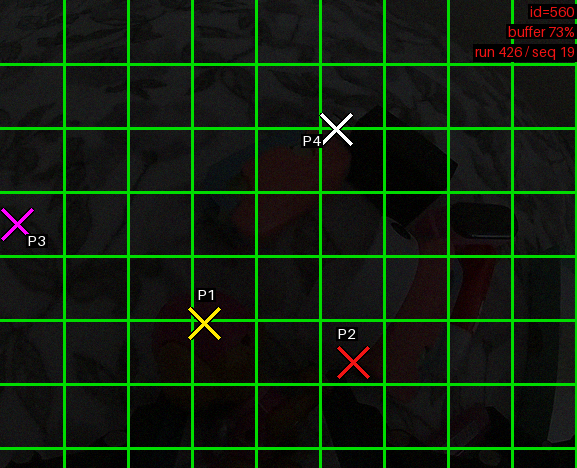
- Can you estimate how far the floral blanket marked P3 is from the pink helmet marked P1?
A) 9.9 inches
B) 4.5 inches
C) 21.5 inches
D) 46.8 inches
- B) 4.5 inches
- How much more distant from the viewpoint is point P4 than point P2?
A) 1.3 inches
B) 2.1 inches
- B) 2.1 inches
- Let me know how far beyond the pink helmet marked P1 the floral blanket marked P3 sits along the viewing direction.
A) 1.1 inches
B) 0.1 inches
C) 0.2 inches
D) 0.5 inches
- A) 1.1 inches
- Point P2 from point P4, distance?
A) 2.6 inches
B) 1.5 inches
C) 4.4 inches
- C) 4.4 inches
